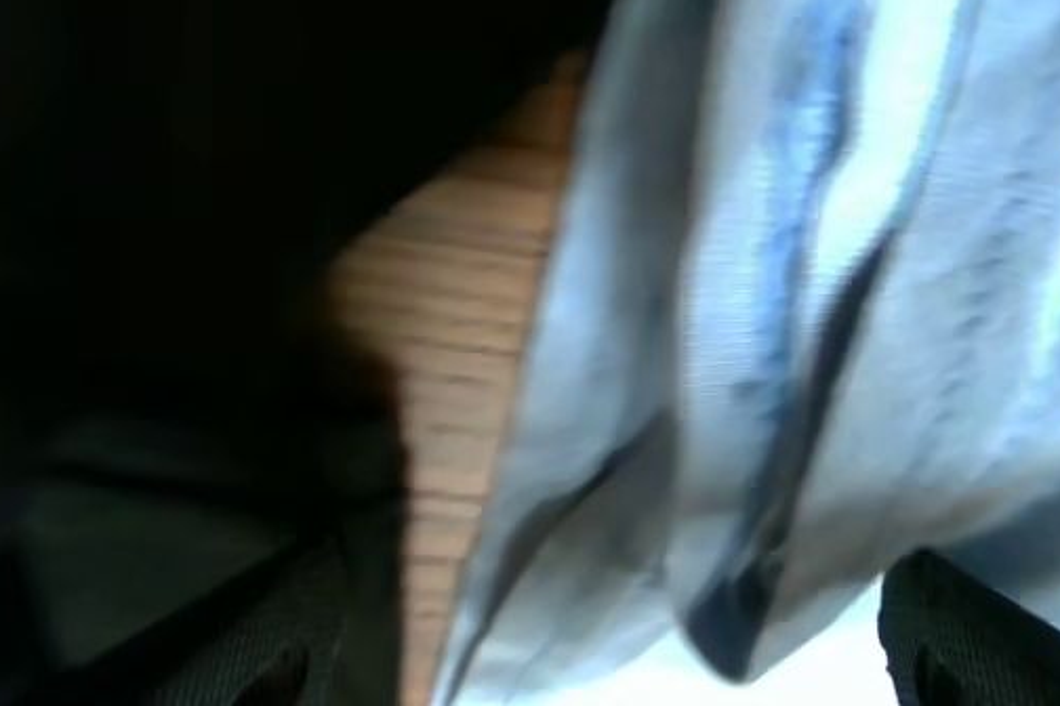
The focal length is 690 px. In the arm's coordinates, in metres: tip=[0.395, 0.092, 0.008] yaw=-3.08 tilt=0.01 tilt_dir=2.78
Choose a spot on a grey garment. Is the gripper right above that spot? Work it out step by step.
Grey garment: pixel (926, 177)
Going straight down, the gripper lands at: (610, 524)
Error right in the image ~ 0.036 m
Error up in the image ~ 0.053 m
Image right, in the arm's axes = (cos(yaw), sin(yaw)) = (cos(-3.08), sin(-3.08)) = (-0.998, -0.062)
Image up, in the arm's axes = (-sin(yaw), cos(yaw)) = (0.062, -0.998)
Move = error right * image right + error up * image up = 0.036 * (-0.998, -0.062) + 0.053 * (0.062, -0.998) = (-0.033, -0.055) m
Goal = tip + move = (0.395, 0.092) + (-0.033, -0.055) = (0.362, 0.037) m
Length of the move = sqrt((-0.033)**2 + (-0.055)**2) = 0.064 m
Lined up (within 0.02 m)? 0.064 >= 0.02, so no
